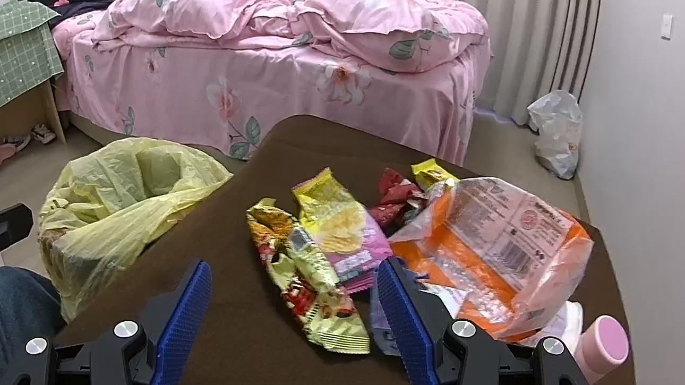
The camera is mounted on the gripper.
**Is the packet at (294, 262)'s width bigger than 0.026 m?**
Yes.

